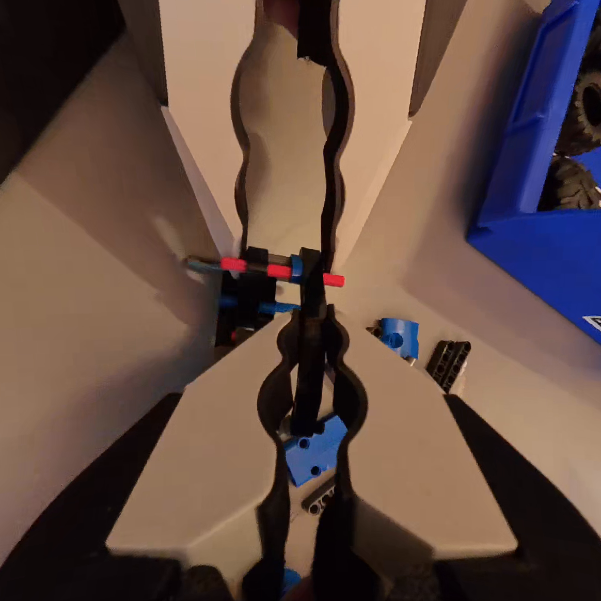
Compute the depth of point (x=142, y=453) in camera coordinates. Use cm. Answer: 7.6
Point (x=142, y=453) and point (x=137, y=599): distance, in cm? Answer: 2.8
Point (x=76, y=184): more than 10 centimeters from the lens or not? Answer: yes
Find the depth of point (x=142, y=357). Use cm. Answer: 18.0
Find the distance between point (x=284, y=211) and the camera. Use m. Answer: 0.216
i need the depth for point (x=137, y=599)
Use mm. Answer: 53
